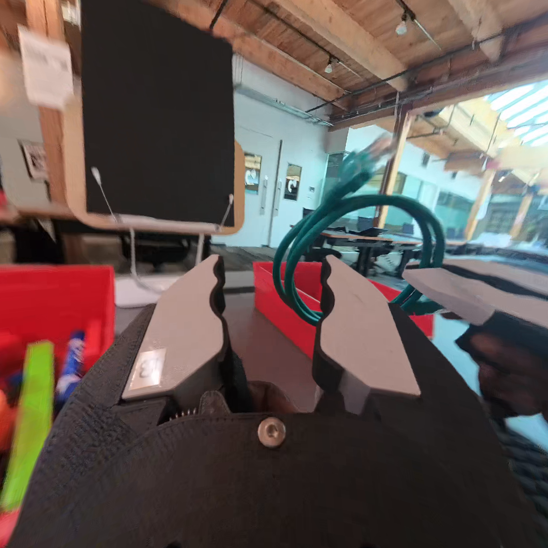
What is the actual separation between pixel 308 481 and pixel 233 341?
358 mm

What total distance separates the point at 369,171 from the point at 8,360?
0.415 metres

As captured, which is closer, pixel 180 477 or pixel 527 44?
pixel 180 477

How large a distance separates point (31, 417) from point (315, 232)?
0.279 m

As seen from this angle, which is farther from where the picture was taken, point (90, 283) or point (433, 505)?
point (90, 283)

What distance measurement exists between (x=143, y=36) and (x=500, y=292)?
27.60 inches

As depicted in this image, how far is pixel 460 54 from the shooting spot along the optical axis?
337.6 centimetres

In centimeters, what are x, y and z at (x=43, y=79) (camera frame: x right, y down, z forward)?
(-180.3, -152.4, 179.8)

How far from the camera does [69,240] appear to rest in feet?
7.153

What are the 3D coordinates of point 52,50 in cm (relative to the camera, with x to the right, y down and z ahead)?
(-171.0, -172.7, 177.6)

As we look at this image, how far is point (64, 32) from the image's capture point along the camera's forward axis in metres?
1.854

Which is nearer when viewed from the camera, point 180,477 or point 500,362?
point 180,477

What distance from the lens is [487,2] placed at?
2549mm

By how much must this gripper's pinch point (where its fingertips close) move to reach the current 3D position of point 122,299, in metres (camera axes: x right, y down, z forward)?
(-0.309, 0.061, 0.326)

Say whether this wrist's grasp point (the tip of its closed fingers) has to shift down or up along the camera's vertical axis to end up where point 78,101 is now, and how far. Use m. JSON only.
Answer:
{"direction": "up", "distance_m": 0.295}

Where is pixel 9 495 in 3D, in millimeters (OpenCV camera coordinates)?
(-166, 139, 144)

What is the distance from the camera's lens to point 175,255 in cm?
193.4

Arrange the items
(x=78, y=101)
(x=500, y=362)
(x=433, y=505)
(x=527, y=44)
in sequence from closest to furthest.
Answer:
(x=433, y=505), (x=500, y=362), (x=78, y=101), (x=527, y=44)

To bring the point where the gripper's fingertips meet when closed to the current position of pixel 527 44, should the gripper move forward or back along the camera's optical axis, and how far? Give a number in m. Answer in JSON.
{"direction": "forward", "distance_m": 2.733}

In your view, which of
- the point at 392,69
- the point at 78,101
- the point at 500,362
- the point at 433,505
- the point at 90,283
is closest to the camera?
the point at 433,505

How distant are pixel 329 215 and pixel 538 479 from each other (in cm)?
30.2

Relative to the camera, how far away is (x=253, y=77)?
168.17 inches

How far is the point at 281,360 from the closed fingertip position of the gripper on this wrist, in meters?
0.251

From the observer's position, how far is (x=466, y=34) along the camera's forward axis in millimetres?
3041

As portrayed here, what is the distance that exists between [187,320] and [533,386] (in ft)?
0.708

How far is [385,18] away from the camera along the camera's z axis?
299.4cm

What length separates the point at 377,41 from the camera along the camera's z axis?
3.365 metres
